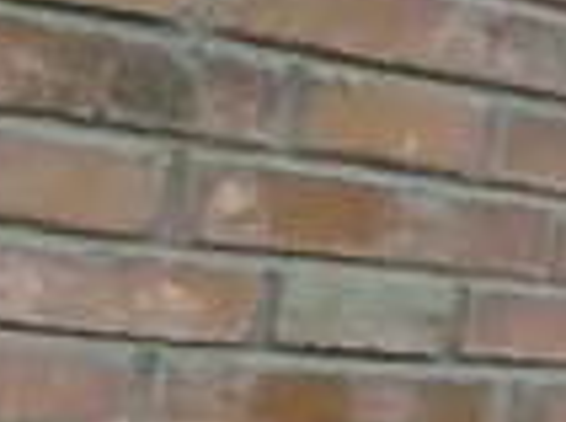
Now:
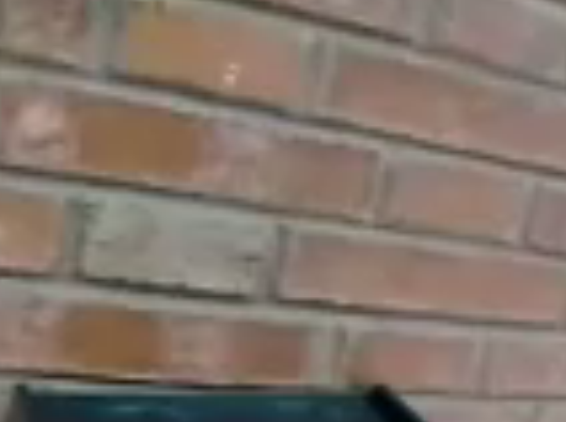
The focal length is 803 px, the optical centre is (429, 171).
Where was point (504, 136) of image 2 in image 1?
out of view
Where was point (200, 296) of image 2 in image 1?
[386, 357]
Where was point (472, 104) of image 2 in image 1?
out of view
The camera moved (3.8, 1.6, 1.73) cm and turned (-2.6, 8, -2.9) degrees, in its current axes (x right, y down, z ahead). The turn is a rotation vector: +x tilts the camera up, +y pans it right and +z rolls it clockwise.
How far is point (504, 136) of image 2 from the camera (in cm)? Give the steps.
In image 1: out of view, so can't triangulate
Estimated depth ≈ 55.0 cm
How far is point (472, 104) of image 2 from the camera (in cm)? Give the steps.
In image 1: out of view, so can't triangulate
Estimated depth ≈ 53.2 cm
